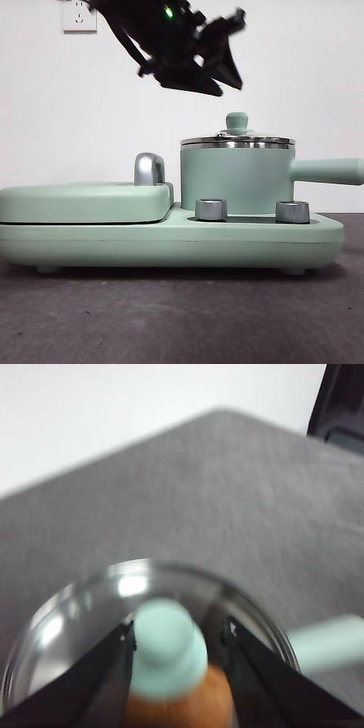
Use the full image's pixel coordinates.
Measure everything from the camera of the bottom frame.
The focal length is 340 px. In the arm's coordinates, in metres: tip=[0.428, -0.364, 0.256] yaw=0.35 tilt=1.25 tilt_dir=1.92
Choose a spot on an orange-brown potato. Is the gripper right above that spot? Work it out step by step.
Orange-brown potato: at (178, 704)
Going straight down, the gripper lands at: (178, 725)
Error right in the image ~ 0.000 m
Error up in the image ~ 0.009 m
Image right, in the arm's axes = (cos(yaw), sin(yaw)) = (cos(0.35), sin(0.35)) = (0.939, 0.343)
Image up, in the arm's axes = (-sin(yaw), cos(yaw)) = (-0.343, 0.939)
Move = error right * image right + error up * image up = 0.000 * (0.939, 0.343) + 0.009 * (-0.343, 0.939) = (-0.003, 0.008) m
New position = tip + move = (0.428, -0.364) + (-0.003, 0.008) = (0.425, -0.356) m
Distance to move = sqrt((-0.003)**2 + 0.008**2) = 0.009 m
Lined up (within 0.02 m)? 0.009 < 0.02, so yes
